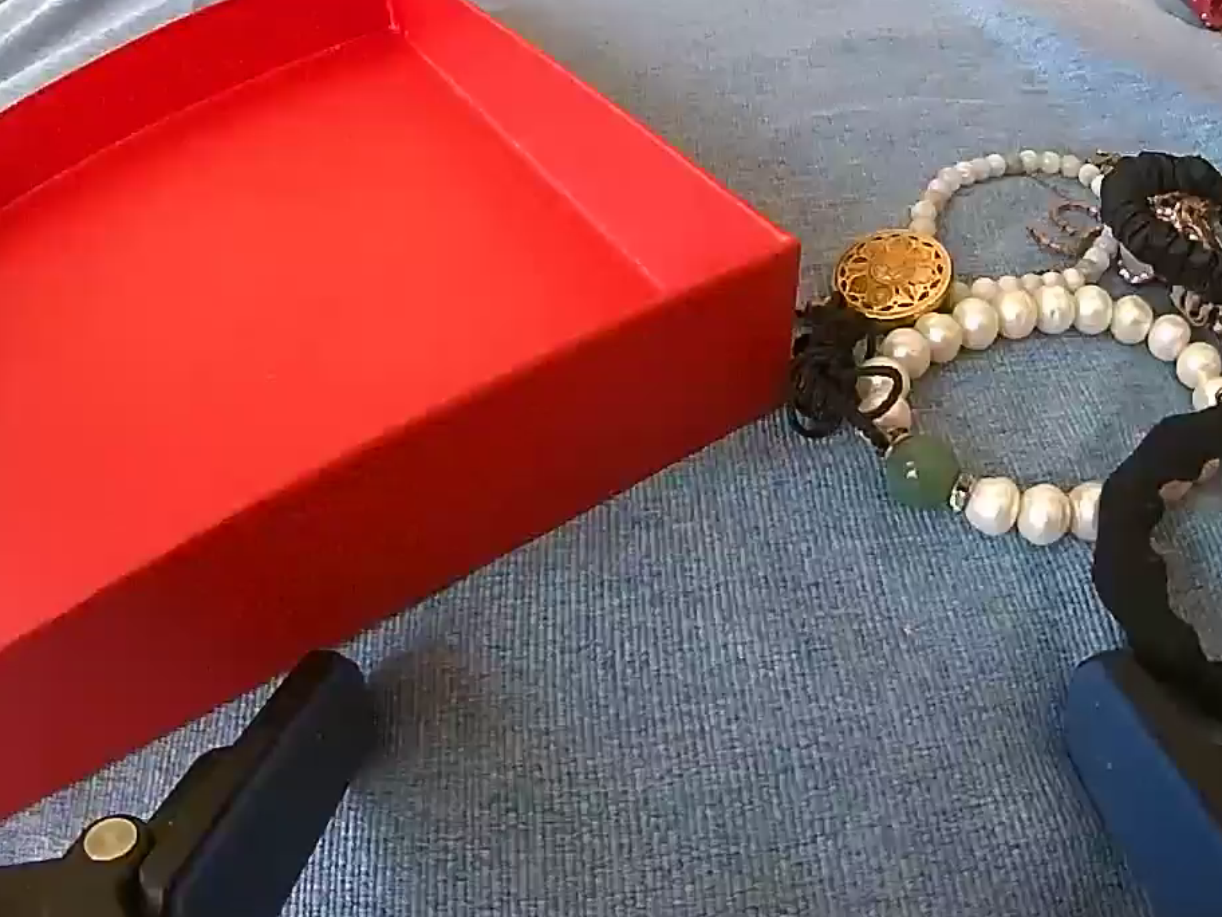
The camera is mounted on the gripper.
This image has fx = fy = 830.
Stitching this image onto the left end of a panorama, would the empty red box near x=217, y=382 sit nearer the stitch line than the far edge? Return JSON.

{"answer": "no"}

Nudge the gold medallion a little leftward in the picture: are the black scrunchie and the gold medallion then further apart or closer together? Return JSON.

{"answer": "further apart"}

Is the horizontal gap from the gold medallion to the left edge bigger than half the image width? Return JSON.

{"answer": "yes"}

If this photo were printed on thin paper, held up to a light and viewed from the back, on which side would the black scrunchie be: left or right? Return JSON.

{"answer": "left"}

